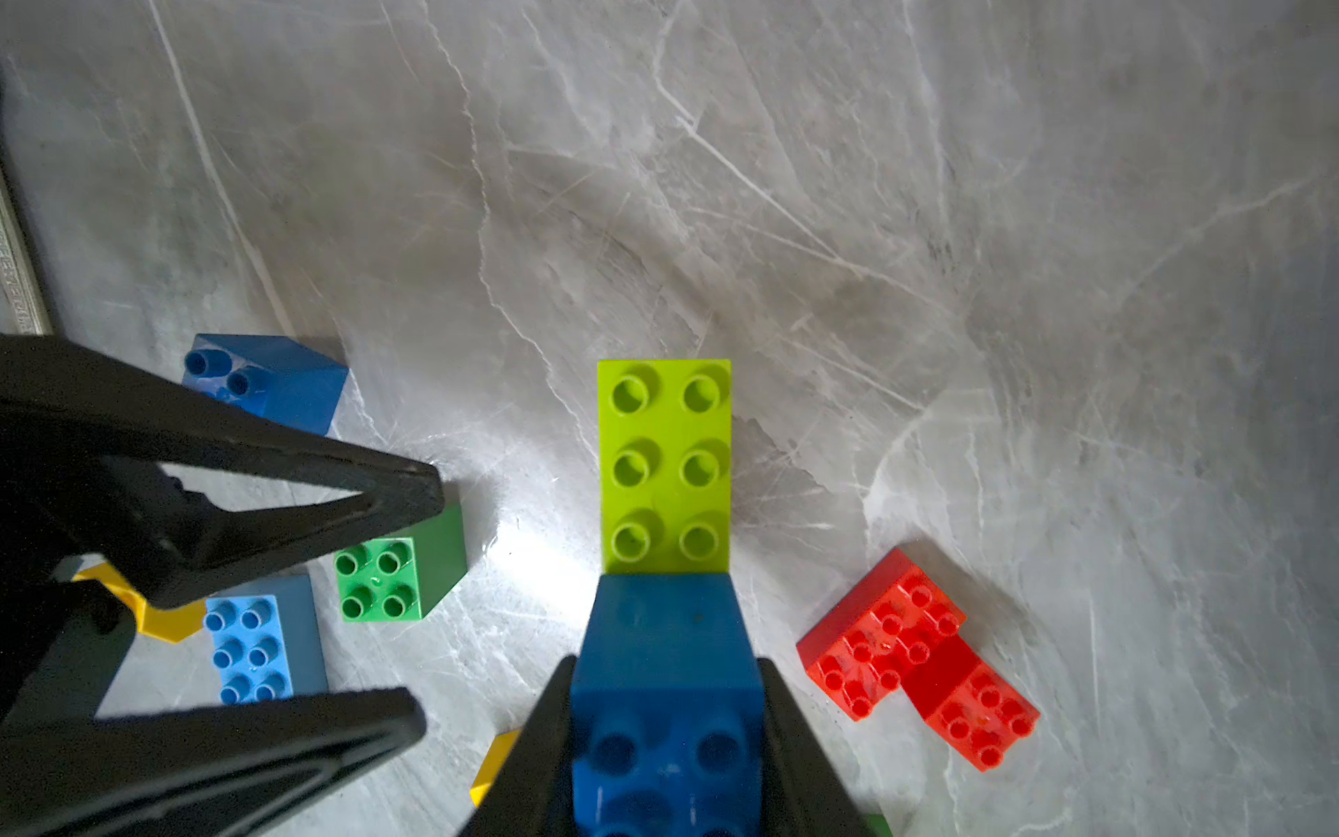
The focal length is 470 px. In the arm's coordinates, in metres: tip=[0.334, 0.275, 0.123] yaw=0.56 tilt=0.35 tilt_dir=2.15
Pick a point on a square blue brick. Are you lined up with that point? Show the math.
Square blue brick: at (662, 653)
Where the gripper would land: (670, 685)
Gap right in the picture ≈ -0.001 m
Gap up in the picture ≈ 0.011 m
Picture right, in the arm's axes = (cos(yaw), sin(yaw)) = (cos(0.56), sin(0.56)) = (0.847, 0.531)
Picture up, in the arm's axes = (-sin(yaw), cos(yaw)) = (-0.531, 0.847)
Move = gap right · picture right + gap up · picture up = -0.001 · (0.847, 0.531) + 0.011 · (-0.531, 0.847) = (-0.007, 0.009) m
New position = tip + move = (0.334, 0.275) + (-0.007, 0.009) = (0.327, 0.284) m
Distance to move = √((-0.007)² + 0.009²) = 0.011 m
Lined up (within 0.02 m)? 0.011 < 0.02, so yes
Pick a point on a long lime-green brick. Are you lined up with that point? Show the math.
Long lime-green brick: at (662, 465)
Where the gripper would land: (670, 685)
Gap right in the picture ≈ -0.003 m
Gap up in the picture ≈ 0.037 m
Picture right, in the arm's axes = (cos(yaw), sin(yaw)) = (cos(0.56), sin(0.56)) = (0.847, 0.531)
Picture up, in the arm's axes = (-sin(yaw), cos(yaw)) = (-0.531, 0.847)
Move = gap right · picture right + gap up · picture up = -0.003 · (0.847, 0.531) + 0.037 · (-0.531, 0.847) = (-0.022, 0.030) m
New position = tip + move = (0.334, 0.275) + (-0.022, 0.030) = (0.312, 0.305) m
Distance to move = √((-0.022)² + 0.030²) = 0.037 m
Lined up (within 0.02 m)? 0.037 ≥ 0.02, so no
